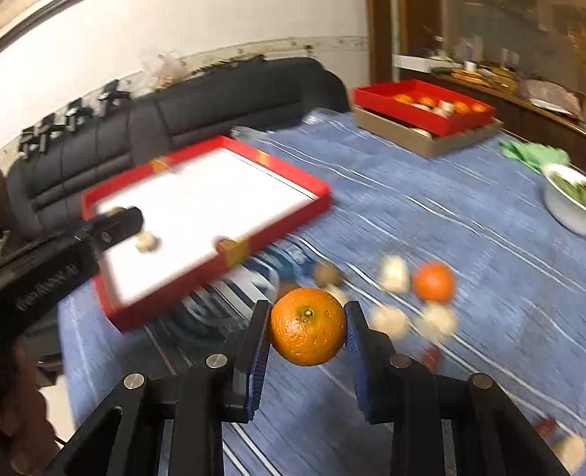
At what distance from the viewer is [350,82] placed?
146.2 cm

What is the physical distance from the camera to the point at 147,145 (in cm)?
104.0

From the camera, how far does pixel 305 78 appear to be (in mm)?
1183

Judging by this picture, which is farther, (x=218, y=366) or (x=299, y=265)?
(x=299, y=265)

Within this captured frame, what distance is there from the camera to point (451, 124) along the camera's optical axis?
38.4cm

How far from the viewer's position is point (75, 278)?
0.280ft

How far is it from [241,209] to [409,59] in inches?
41.82

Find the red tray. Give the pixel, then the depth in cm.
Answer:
(292, 215), 27.8 cm

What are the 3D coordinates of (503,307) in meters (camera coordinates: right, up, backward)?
(0.179, -0.059, -0.181)

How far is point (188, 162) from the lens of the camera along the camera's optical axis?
0.433 metres

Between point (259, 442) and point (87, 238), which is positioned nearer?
point (87, 238)

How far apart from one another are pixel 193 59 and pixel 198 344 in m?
1.419

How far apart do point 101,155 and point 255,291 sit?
1.172 metres

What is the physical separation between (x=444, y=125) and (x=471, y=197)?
0.500ft

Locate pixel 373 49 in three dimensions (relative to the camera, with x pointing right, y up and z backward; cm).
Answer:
(40.6, 98.5, -116.0)

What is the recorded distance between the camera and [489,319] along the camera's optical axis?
0.177 metres

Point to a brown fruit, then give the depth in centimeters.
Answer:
[326,273], 21.8 centimeters

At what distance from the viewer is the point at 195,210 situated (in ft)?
1.077

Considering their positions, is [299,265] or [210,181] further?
[210,181]
